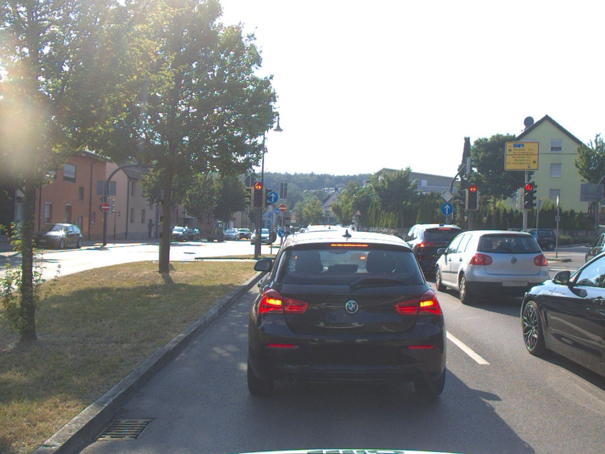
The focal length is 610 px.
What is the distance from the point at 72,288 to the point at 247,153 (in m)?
5.87

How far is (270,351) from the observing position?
15.9ft

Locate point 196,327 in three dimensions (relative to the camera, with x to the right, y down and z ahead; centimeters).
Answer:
(-144, 130, 840)

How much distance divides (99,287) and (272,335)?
32.4 ft

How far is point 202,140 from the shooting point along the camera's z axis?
16.5m

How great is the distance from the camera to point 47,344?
22.8 feet

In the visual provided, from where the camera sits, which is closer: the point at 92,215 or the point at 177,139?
the point at 177,139

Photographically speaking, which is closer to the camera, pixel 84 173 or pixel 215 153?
pixel 215 153

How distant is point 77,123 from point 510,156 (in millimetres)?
24577

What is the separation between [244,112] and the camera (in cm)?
1609

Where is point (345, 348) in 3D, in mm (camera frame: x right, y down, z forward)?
(347, 931, 4911)

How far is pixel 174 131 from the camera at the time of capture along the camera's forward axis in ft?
51.0

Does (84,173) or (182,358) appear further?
(84,173)

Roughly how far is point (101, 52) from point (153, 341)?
3.21 meters

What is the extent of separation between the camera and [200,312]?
32.6ft

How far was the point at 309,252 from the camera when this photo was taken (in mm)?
5146

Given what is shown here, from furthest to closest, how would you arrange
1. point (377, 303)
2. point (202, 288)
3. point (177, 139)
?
point (177, 139) > point (202, 288) > point (377, 303)

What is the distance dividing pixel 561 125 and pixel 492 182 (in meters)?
21.6

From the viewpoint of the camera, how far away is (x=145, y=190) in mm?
61665

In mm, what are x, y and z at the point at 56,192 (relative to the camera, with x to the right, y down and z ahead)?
(-18464, -2465, 46563)

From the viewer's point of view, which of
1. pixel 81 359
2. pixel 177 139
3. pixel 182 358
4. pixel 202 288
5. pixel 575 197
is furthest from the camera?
pixel 575 197

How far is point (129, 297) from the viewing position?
1208 cm

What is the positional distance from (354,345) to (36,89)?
15.4ft
